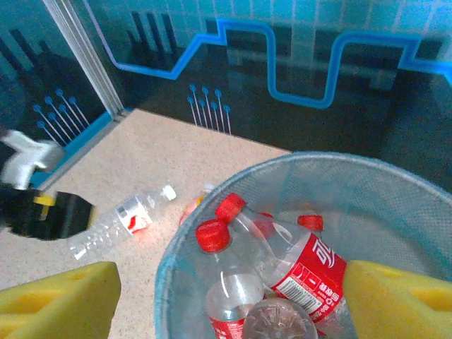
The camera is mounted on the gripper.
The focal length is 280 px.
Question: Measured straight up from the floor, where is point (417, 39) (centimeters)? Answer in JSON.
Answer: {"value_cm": 28.8}

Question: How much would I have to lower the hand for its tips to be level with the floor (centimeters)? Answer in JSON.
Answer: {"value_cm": 40.6}

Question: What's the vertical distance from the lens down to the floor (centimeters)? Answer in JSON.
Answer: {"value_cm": 49.9}

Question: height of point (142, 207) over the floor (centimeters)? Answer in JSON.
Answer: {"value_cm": 5.9}

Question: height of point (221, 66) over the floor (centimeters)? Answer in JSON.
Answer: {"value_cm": 19.5}

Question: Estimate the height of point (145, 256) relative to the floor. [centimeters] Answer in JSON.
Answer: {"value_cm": 0.0}

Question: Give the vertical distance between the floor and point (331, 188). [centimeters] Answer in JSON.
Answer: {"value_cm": 24.2}

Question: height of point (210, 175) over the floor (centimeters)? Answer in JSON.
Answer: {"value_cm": 0.0}

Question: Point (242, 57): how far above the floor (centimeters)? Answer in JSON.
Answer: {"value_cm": 22.2}

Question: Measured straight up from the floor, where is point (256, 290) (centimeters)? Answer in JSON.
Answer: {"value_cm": 23.9}

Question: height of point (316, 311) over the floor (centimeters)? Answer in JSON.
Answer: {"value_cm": 24.6}

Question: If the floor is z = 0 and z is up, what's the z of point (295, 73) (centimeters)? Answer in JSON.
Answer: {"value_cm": 20.7}

